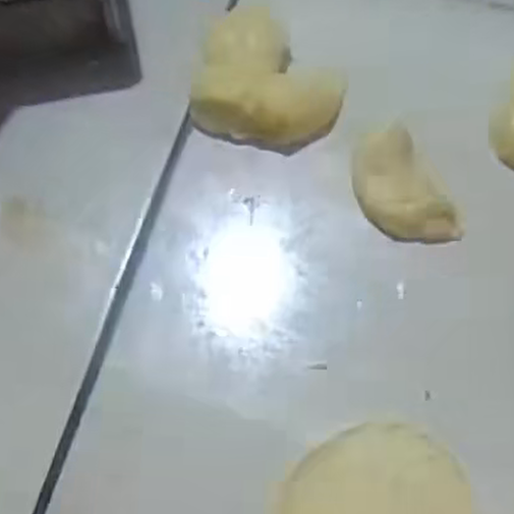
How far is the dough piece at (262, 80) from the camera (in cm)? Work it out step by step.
Opposite edges: (191, 87), (344, 86)
Physical size ≈ 8.9 cm
Apparent size = √((344 − 191)² + (87 − 86)²) = 153 px
Focal length ≈ 770 px
Depth = focal length × physical size ÷ apparent size = 770 × 8.9 ÷ 153 = 44.8 cm
